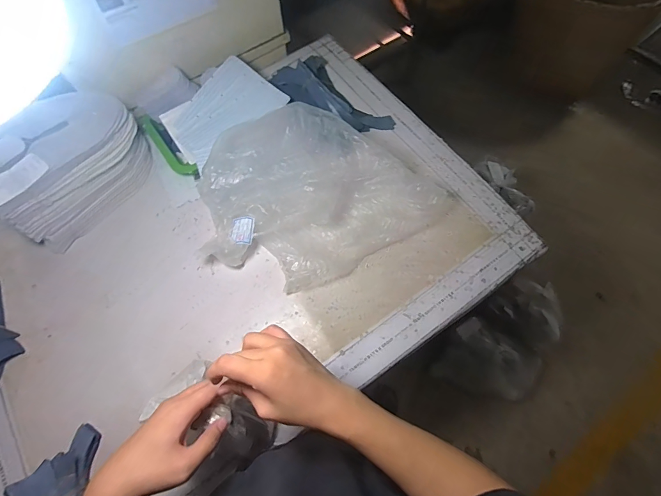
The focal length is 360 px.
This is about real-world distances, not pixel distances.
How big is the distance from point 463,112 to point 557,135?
22.20 inches

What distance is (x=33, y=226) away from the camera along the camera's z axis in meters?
0.636

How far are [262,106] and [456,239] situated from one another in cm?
49.2

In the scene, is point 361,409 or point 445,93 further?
point 445,93

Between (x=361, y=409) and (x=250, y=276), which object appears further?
(x=250, y=276)

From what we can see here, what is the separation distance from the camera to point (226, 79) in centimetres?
76.1

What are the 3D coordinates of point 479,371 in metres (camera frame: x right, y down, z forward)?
(0.572, 0.474, 1.365)

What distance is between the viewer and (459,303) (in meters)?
0.643

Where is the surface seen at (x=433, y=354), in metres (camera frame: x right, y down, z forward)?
(0.412, 0.427, 1.430)

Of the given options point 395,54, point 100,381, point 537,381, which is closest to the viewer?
point 100,381

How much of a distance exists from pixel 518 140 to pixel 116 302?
2.284m

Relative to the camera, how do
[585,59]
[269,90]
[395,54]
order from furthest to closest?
[395,54] > [585,59] > [269,90]

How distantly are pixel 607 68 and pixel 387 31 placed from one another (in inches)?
52.07

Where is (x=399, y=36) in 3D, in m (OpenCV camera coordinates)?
(0.428, -1.320, 2.221)

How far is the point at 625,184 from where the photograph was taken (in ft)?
5.981

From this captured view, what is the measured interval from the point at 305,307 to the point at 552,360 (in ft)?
4.050

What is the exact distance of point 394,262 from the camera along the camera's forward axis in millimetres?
684

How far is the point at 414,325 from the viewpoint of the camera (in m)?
0.630

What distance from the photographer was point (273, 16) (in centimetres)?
80.8

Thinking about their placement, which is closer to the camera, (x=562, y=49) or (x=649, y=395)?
(x=649, y=395)

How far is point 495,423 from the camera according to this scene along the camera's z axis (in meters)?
1.351

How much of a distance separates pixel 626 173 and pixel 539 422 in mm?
1393

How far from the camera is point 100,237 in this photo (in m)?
0.709
